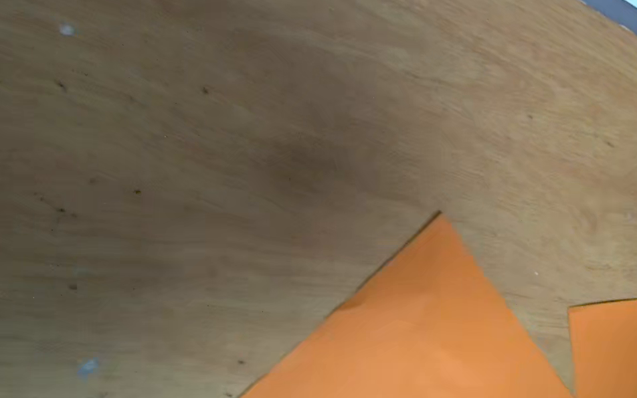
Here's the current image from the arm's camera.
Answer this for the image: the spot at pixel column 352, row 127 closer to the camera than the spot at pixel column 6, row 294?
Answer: Nope
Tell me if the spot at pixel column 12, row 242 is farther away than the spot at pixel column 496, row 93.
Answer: Nope
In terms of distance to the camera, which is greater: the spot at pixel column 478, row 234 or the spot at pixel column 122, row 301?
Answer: The spot at pixel column 478, row 234
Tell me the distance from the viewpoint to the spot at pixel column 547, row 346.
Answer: 17.8 cm
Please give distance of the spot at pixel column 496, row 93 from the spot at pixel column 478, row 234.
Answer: 6.6 cm
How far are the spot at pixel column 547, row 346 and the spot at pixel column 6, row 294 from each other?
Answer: 18.9 cm
